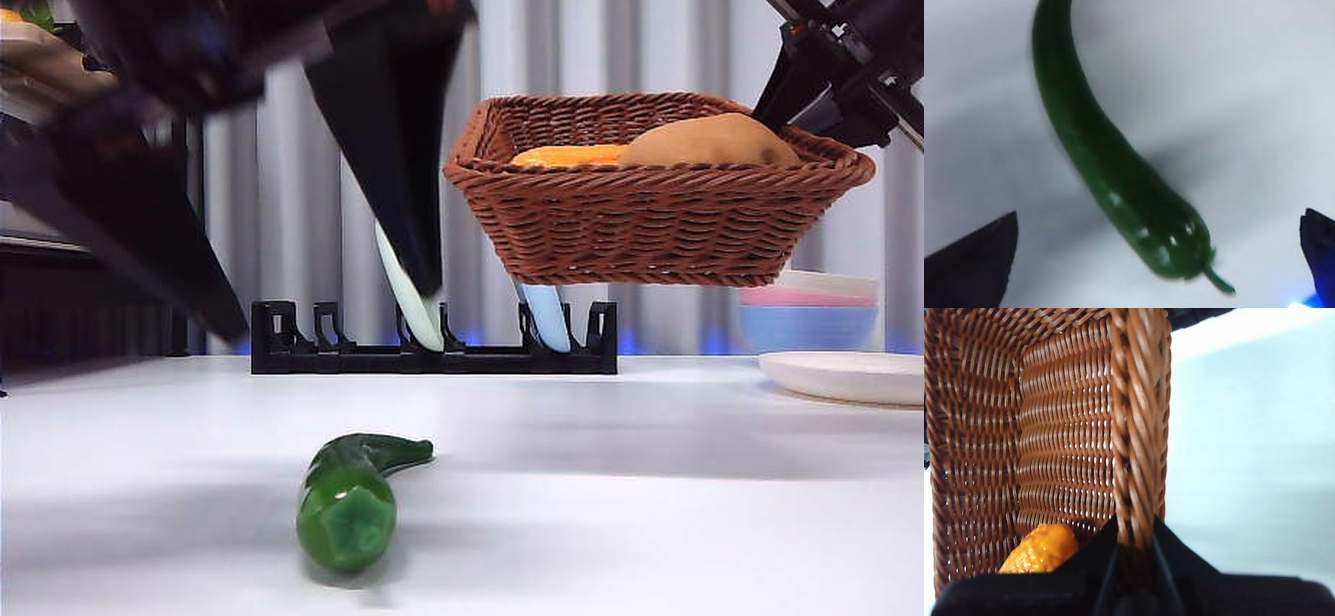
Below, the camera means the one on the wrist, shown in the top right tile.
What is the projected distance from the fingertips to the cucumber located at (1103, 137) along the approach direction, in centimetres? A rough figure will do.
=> About 5 centimetres.
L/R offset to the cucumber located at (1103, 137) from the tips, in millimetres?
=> Left 23 millimetres.
